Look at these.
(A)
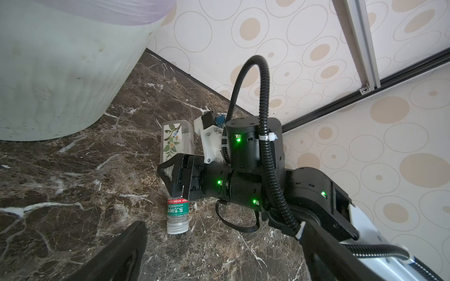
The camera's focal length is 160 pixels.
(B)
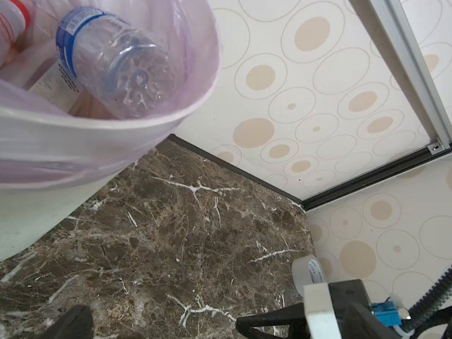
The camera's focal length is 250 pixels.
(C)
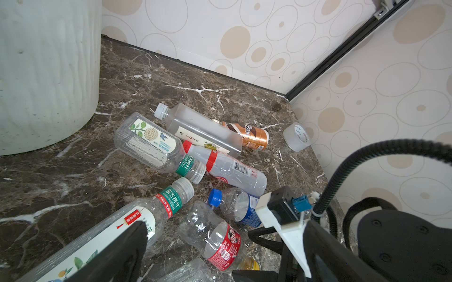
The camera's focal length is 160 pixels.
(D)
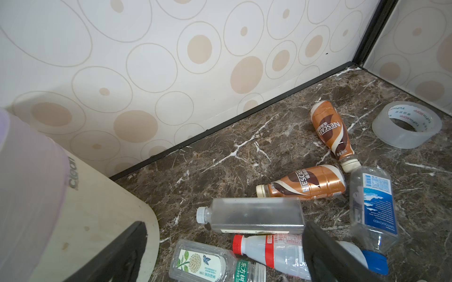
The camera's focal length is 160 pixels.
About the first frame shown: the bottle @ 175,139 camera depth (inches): 13.5
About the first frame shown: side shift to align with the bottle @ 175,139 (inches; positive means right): -4.0
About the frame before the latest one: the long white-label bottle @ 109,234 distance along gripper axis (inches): 2.4
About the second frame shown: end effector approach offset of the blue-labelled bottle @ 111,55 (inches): 6.2
